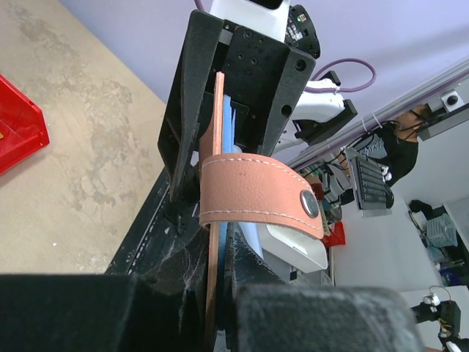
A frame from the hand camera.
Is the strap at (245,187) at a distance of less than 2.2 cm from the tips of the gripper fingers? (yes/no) no
